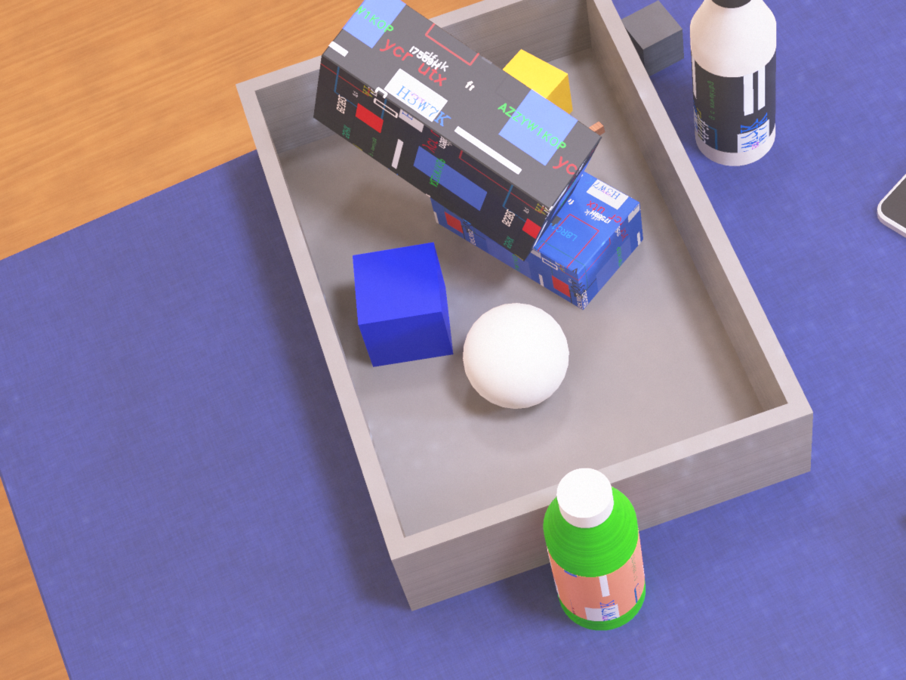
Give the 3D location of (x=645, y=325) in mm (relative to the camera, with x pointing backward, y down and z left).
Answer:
(-1231, -10, -126)

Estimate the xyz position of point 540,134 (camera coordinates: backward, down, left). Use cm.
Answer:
(-113.9, -12.4, -5.3)

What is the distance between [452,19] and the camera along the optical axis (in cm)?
129.4

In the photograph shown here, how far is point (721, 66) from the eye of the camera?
3.944ft

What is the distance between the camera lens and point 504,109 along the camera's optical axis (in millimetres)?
1141

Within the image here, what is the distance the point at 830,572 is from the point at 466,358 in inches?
10.15

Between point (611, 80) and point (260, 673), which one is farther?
point (611, 80)

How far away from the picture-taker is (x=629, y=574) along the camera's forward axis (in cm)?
108.0

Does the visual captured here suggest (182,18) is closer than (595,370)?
No

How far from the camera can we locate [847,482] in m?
1.157

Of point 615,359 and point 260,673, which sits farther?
point 615,359

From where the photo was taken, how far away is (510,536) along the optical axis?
1111mm

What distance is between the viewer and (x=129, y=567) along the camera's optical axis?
119.6 centimetres

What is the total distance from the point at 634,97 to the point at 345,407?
0.297 m

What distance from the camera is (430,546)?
1.091m

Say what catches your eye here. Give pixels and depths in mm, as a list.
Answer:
- cube [402, 304]: 1201 mm

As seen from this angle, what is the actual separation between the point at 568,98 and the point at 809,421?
325 millimetres

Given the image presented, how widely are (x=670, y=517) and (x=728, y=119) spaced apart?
0.898 ft
